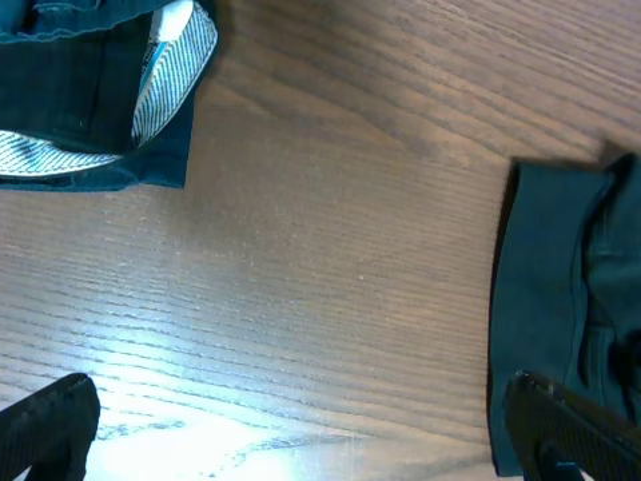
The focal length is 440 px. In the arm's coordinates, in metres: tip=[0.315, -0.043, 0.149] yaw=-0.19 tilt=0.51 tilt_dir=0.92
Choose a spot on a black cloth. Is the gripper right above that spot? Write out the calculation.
Black cloth: pixel (609, 314)
Going straight down, the gripper lands at: (234, 297)
Error right in the picture ≈ 0.262 m
Error up in the picture ≈ -0.018 m
Picture right, in the arm's axes = (cos(yaw), sin(yaw)) = (cos(-0.19), sin(-0.19)) = (0.982, -0.189)
Picture up, in the arm's axes = (-sin(yaw), cos(yaw)) = (0.189, 0.982)
Move = error right · picture right + error up · picture up = 0.262 · (0.982, -0.189) + (-0.018) · (0.189, 0.982) = (0.254, -0.067) m
Target = tip + move = (0.315, -0.043) + (0.254, -0.067) = (0.569, -0.110) m
Length of the move = √(0.254² + (-0.067)²) = 0.263 m
Lined up (within 0.02 m)? 0.263 ≥ 0.02, so no
